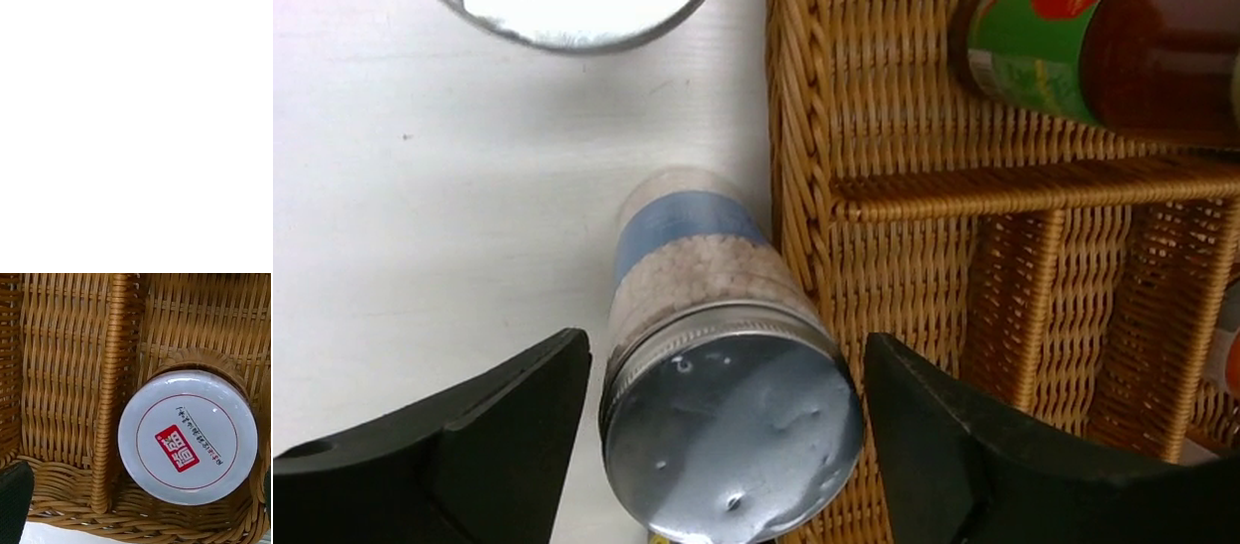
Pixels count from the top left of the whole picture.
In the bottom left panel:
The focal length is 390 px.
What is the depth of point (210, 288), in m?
0.240
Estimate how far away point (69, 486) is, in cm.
26.9
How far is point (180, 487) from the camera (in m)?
0.177
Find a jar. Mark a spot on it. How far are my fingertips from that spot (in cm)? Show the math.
Where the fingertips would meet: at (147, 473), depth ≈ 14.9 cm
Jar: at (187, 449), depth ≈ 17.0 cm
Ahead = object depth − fingertip depth = 17.0 − 14.9 = 2.1 cm
Right of the fingertips ≈ 1.6 cm
Down from the fingertips ≈ -0.8 cm
Total distance = √(ahead² + right² + down²) = √(2.1² + 1.6² + (-0.8)²) = 2.8 cm
